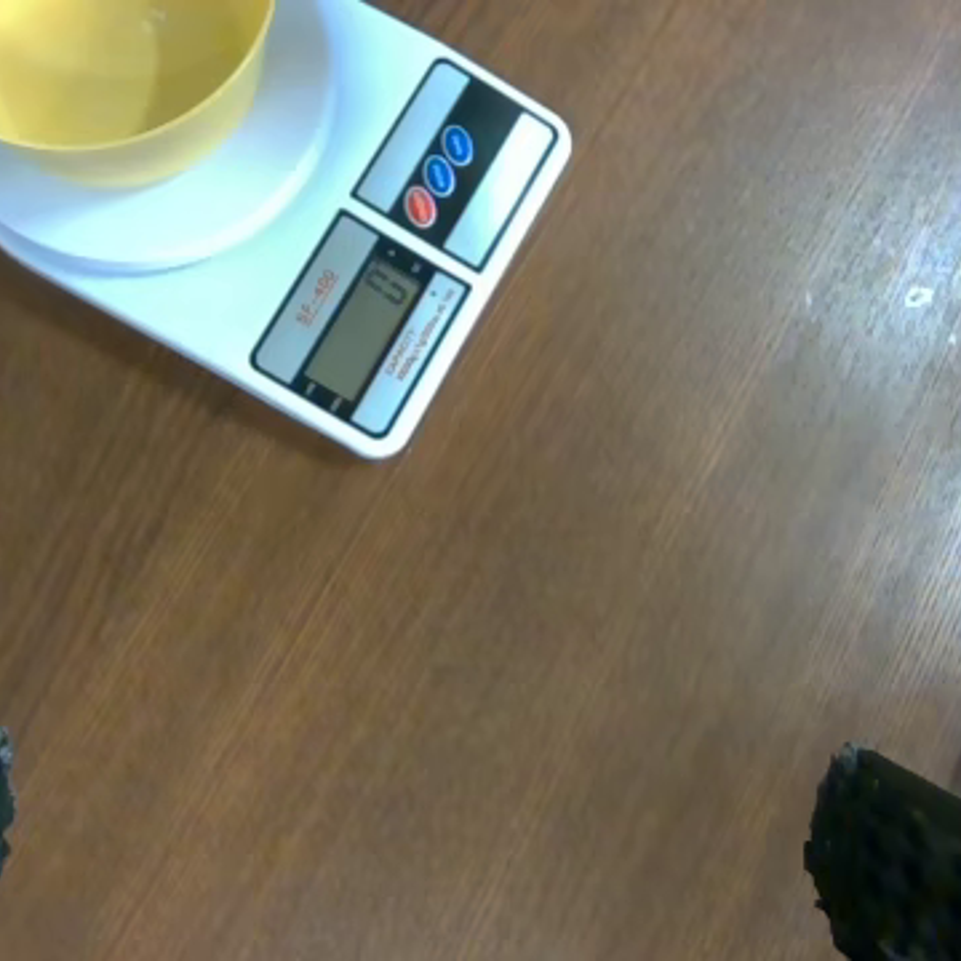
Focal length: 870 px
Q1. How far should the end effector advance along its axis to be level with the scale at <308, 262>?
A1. 0.243m

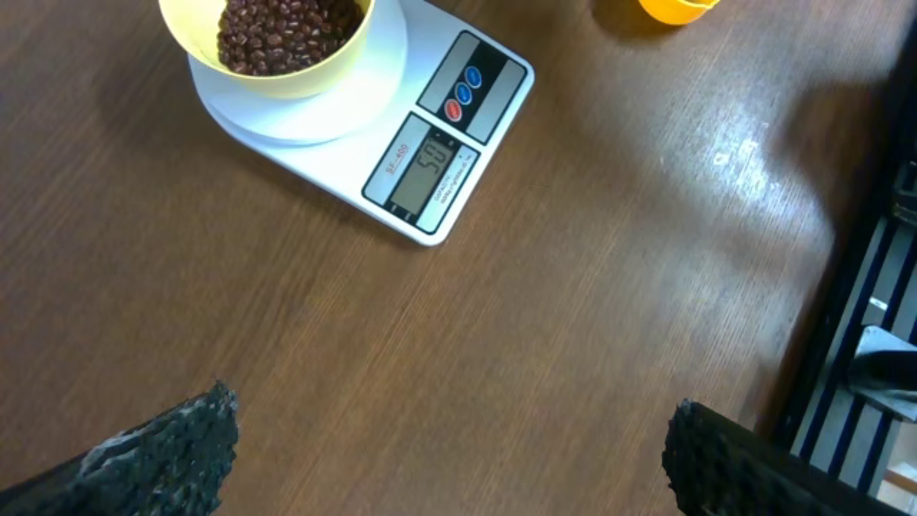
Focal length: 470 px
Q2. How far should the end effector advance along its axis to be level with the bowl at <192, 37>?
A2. 0.219m

